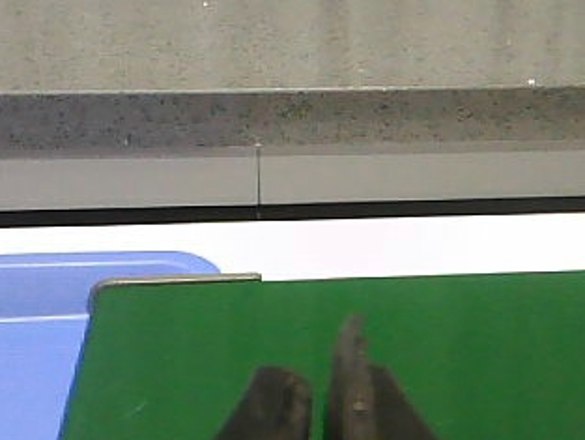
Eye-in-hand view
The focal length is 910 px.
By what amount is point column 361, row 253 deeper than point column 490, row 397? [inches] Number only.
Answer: 8.8
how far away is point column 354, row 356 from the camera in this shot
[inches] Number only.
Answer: 4.6
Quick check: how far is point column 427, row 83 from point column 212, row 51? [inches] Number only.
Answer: 6.1
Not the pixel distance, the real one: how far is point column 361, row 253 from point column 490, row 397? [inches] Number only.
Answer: 9.1
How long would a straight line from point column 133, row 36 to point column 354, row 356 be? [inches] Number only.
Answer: 22.8
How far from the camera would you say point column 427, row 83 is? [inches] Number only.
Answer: 23.1
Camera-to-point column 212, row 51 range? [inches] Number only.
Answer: 25.1
